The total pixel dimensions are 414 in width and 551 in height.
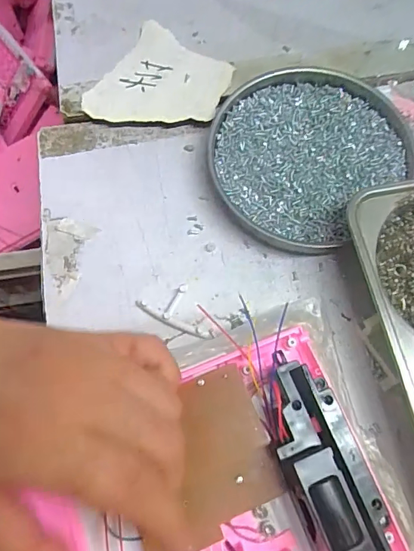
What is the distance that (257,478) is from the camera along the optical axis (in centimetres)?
23.1

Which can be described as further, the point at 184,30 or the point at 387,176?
the point at 184,30

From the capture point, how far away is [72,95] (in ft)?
1.116

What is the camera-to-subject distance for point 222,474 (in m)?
0.231

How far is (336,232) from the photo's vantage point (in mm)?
299

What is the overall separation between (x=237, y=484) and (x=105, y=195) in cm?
20.6

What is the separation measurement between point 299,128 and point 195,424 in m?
0.217

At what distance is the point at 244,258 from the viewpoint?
1.012 ft

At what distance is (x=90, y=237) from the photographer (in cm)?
31.2

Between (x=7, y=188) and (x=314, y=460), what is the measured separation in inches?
22.55

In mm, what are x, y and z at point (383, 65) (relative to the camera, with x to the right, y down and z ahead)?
(136, -163, 350)

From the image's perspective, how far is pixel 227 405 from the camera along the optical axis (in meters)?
0.241

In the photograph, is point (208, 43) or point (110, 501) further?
point (208, 43)

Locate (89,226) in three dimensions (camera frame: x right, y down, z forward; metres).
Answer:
(-0.080, -0.034, 0.313)

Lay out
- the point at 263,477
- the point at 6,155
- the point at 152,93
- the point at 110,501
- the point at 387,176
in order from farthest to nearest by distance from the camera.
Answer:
the point at 6,155 > the point at 152,93 > the point at 387,176 > the point at 263,477 > the point at 110,501

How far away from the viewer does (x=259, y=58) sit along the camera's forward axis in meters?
0.356

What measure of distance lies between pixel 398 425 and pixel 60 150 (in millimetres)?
290

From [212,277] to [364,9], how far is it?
0.848 ft

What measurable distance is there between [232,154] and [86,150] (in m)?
0.108

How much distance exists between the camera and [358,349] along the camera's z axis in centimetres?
28.9

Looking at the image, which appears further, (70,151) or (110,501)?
(70,151)

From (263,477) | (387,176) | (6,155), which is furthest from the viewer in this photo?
(6,155)

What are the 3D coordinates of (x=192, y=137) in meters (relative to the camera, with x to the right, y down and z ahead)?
(-0.011, -0.102, 0.337)
